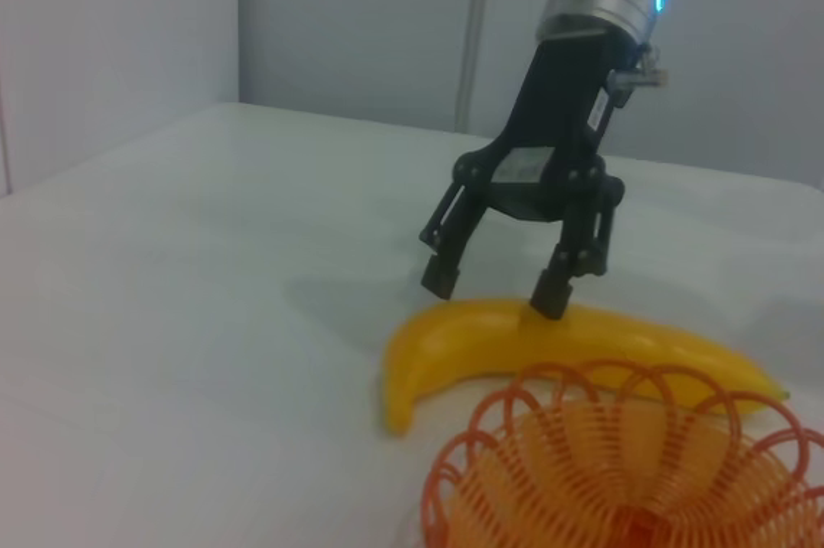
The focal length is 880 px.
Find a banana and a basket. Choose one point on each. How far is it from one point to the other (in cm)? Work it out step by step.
Banana: at (550, 339), depth ≈ 41.5 cm
Basket: at (622, 498), depth ≈ 32.6 cm
Offset in the image plane ≈ 5.0 cm
Depth offset = 41.5 - 32.6 = 8.9 cm
Straight-line distance = √(offset in the image plane² + depth offset²) = √(5.0² + 8.9²) = 10.2 cm
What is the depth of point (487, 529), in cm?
29.4
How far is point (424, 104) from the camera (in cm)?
87.0
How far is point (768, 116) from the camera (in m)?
0.788
